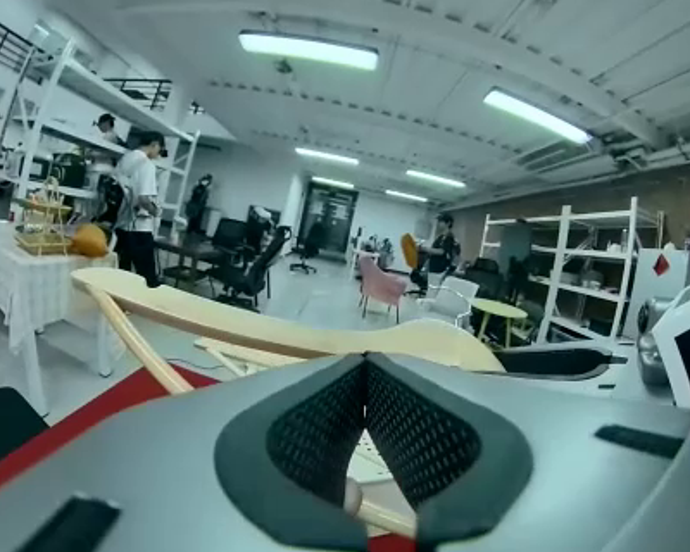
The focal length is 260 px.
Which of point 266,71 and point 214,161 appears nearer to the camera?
point 266,71

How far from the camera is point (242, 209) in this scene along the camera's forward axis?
506.1 cm

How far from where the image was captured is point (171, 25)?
1.744 metres

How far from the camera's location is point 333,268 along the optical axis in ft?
18.443

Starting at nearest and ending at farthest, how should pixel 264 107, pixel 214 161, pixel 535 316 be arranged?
pixel 535 316
pixel 264 107
pixel 214 161

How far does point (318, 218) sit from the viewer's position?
206.54 inches

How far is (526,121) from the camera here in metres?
2.395

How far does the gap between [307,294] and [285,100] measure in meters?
3.021

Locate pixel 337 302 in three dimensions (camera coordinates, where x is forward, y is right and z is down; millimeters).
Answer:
(4164, -122, 423)

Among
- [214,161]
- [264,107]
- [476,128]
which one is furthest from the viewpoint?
[214,161]

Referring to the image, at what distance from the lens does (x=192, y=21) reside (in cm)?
169.7

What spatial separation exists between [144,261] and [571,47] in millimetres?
4022

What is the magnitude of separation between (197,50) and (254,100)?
4.200 feet

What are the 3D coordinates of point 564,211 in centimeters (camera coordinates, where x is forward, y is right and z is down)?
(262.4, 279.9, -70.9)

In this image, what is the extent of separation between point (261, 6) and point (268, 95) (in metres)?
2.037

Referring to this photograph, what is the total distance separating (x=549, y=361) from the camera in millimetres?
173

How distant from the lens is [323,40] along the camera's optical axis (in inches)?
59.73

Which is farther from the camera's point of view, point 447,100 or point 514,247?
point 514,247

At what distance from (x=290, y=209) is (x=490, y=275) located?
3806 mm

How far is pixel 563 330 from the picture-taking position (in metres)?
2.712

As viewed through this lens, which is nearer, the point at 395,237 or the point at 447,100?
the point at 447,100

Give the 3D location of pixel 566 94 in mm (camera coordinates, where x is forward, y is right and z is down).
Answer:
(1431, 1901, -1468)

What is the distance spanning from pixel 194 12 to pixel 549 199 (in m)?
5.577
